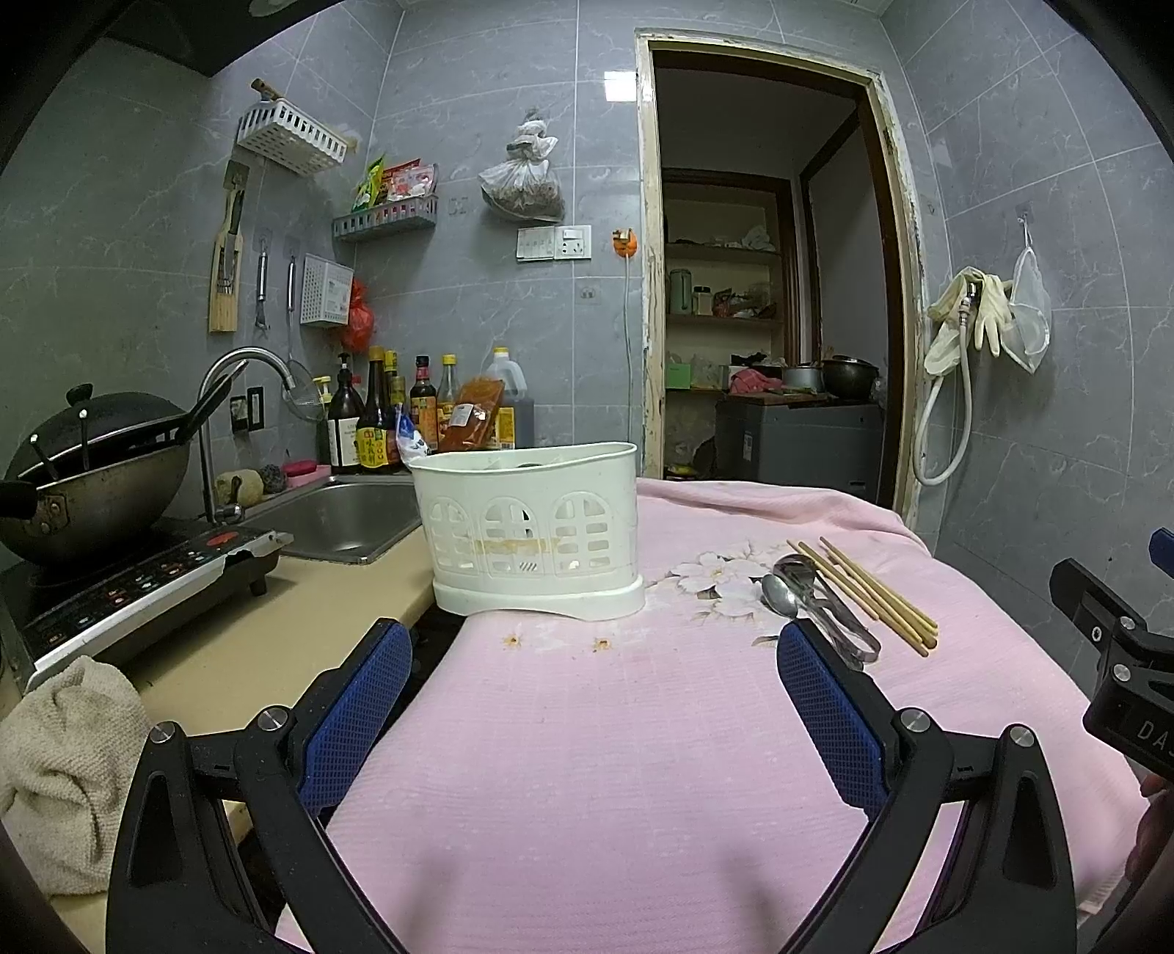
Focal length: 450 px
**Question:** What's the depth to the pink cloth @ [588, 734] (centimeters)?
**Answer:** 21 cm

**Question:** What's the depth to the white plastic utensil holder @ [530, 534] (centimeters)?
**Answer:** 33 cm

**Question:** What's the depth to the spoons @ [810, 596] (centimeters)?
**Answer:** 35 cm

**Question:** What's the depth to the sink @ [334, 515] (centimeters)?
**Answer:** 79 cm

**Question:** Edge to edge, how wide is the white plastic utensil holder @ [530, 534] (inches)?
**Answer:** 7 in

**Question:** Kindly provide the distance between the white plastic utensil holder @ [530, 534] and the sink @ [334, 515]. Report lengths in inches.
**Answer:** 26 in

